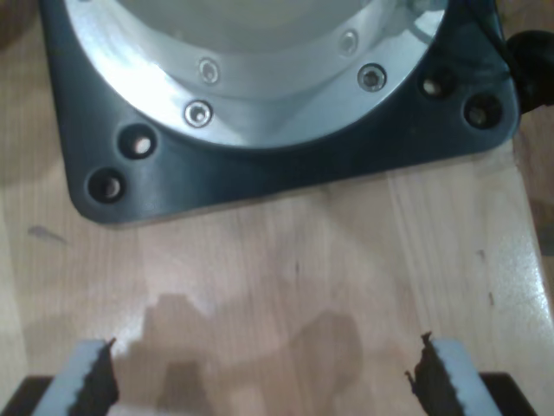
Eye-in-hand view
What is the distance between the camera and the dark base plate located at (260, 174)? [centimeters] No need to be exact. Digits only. 17
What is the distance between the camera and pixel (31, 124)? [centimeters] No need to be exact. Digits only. 18
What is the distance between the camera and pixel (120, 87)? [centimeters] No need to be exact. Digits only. 16
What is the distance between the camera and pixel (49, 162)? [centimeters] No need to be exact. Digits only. 18
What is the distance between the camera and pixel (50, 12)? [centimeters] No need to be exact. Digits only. 17
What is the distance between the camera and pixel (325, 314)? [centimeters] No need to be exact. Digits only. 17
